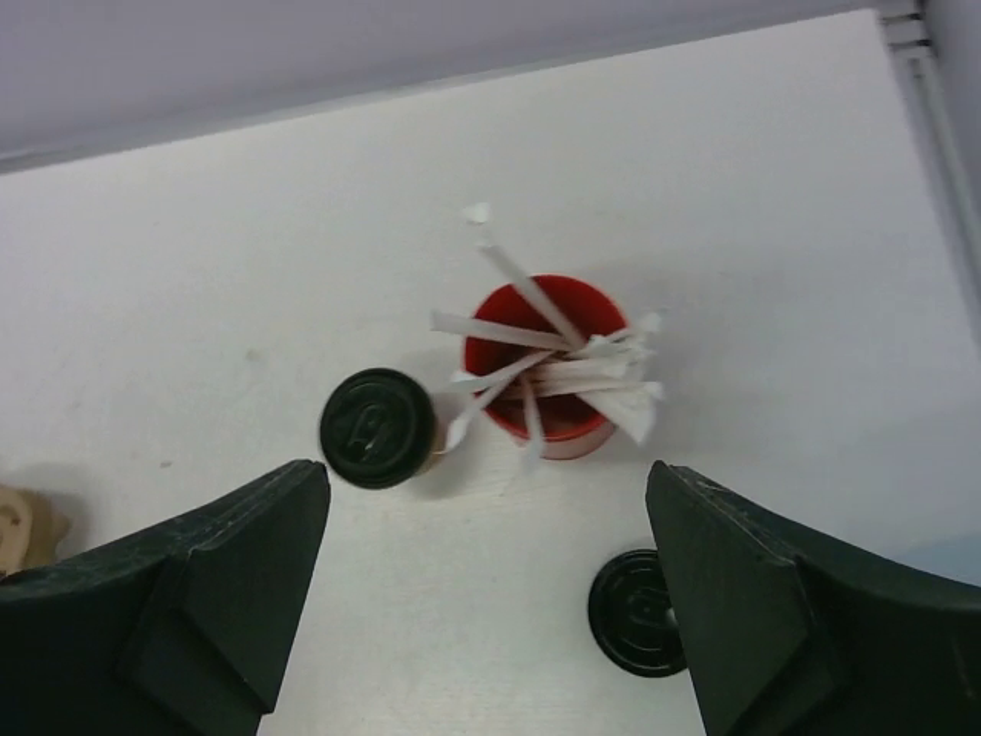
> To grab the takeout coffee at (379, 428), do I steer left or right?
Looks like left.
> Compute the distance along the gripper's forward axis from the finger tips to the takeout coffee at (379, 428).
Still 0.163 m.
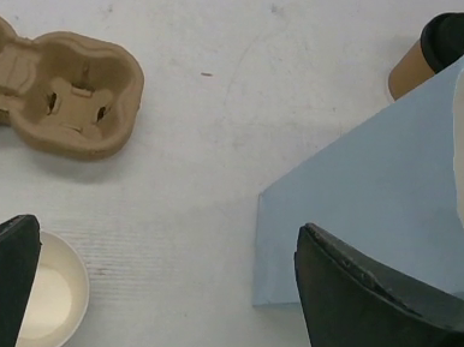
> To grab the bag at (376, 207), do I steer left or right?
Looks like right.
> Compute the distance along the gripper's forward axis from the finger tips to the lidless tan cup at (49, 297).
Still 0.090 m.
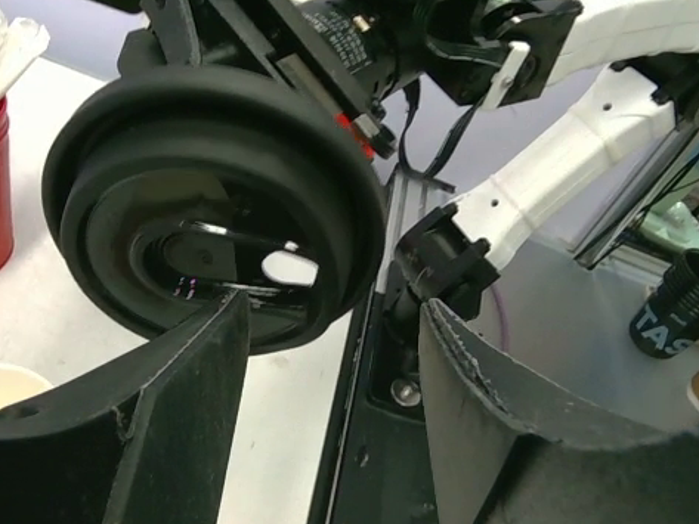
> To grab the lid at (215, 198), do I steer left or right?
Looks like left.
> Compute the distance along the gripper's forward axis from the finger tips to the lid at (215, 198).
Still 0.014 m.
